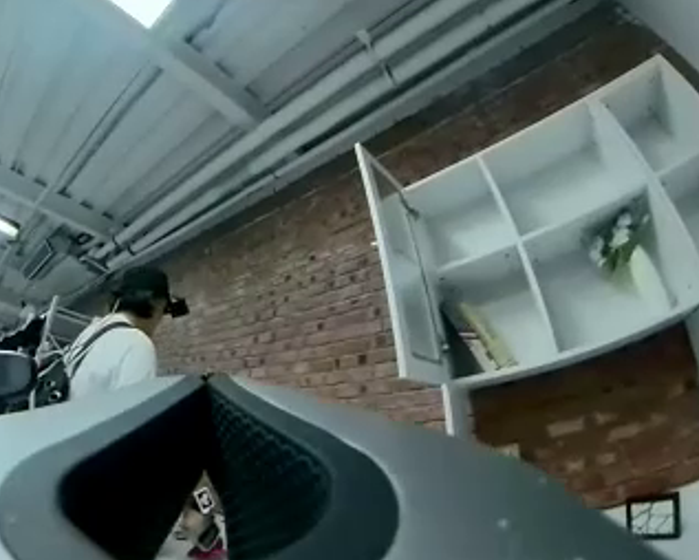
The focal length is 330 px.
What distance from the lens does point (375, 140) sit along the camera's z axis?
5.808ft

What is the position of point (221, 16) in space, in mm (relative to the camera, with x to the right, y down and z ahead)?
(-538, -1318, 1262)

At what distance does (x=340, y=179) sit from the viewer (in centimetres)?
181.9

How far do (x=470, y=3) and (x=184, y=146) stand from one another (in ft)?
6.151

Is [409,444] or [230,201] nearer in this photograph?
[409,444]

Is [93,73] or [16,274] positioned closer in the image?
[93,73]

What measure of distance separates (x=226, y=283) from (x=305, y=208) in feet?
2.271

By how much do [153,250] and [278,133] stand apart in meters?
1.498

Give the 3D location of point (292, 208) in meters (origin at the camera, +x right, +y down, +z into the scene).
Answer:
(-0.322, -0.419, 1.933)

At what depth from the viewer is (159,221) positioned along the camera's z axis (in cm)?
212.7

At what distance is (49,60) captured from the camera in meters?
1.085

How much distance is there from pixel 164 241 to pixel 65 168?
1036mm

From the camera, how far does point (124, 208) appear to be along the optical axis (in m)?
2.422

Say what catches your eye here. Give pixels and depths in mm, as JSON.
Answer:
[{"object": "cabinet door", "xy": [411, 270], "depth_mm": 952}]

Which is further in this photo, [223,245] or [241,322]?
[223,245]

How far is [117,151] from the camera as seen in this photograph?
6.038ft

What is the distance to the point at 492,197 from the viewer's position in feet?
4.218

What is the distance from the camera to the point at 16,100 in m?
1.198
